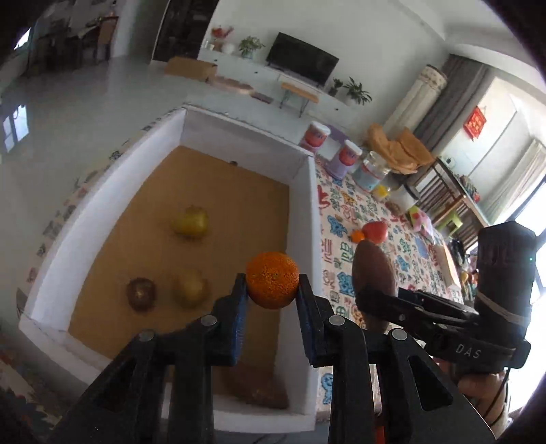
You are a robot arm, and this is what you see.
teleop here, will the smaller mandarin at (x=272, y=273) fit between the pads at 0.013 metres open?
no
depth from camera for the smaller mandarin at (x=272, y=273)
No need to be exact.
I'd estimate 11 centimetres.
